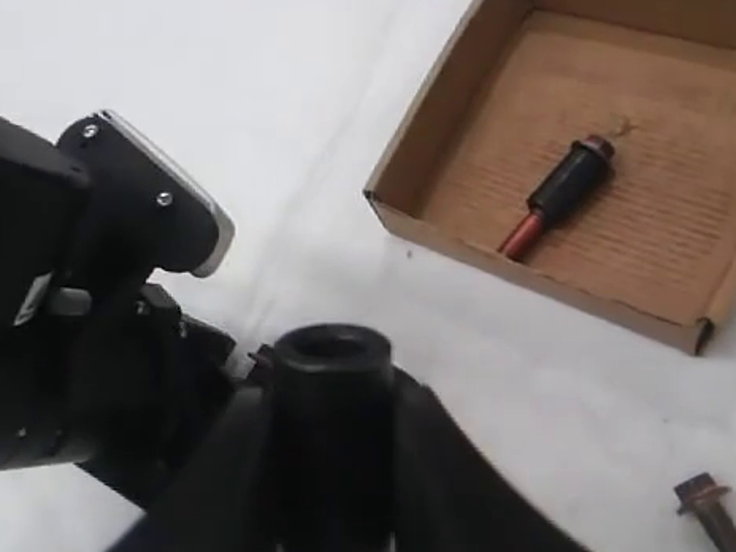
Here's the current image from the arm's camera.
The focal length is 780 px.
Q1. If I'm looking through this camera, how far away is the point at x=732, y=375?
A1. About 317 millimeters from the camera.

Q2. Can you see whether the point at x=567, y=337 or the point at x=303, y=118 is farther from the camera?
A2. The point at x=303, y=118, it's more distant.

Q3. Which lies at the greater depth: the point at x=454, y=216 or the point at x=167, y=300?
A3. The point at x=454, y=216 sits farther back.

Q4. Can you tell how far the point at x=462, y=538 is from the camera?
A4. It's roughly 78 millimeters from the lens.

Q5. Tell me if the point at x=575, y=72 is beyond 300 millimeters from the camera.
A5. Yes.

